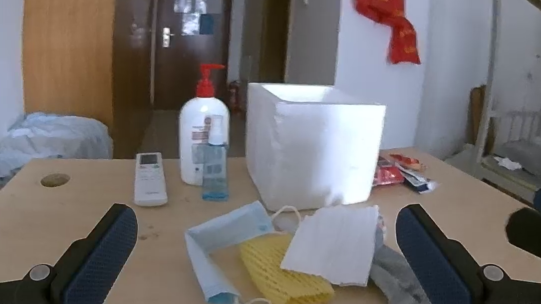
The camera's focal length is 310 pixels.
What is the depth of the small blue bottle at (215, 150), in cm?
47.2
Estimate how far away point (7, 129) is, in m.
1.206
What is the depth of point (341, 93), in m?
0.541
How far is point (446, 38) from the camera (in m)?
1.956
